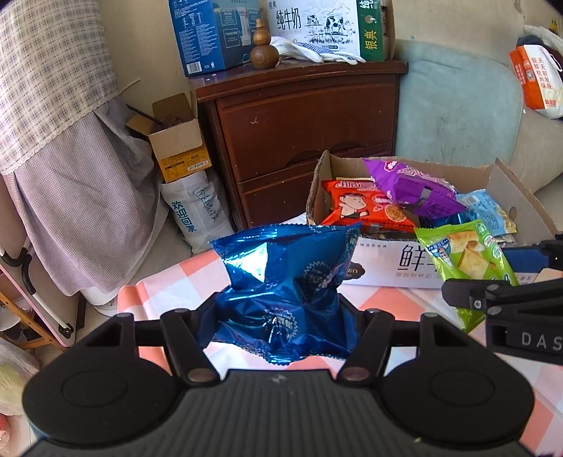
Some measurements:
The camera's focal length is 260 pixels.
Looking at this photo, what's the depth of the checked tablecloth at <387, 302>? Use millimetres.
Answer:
246 millimetres.
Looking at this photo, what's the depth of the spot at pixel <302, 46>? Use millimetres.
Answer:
437 millimetres.
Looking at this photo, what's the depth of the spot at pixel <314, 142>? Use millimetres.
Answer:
542 millimetres.
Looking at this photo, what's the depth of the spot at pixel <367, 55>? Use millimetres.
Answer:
425 millimetres.
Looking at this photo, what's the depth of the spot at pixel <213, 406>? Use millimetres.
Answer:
48 millimetres.
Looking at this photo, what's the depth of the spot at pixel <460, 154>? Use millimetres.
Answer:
441 millimetres.
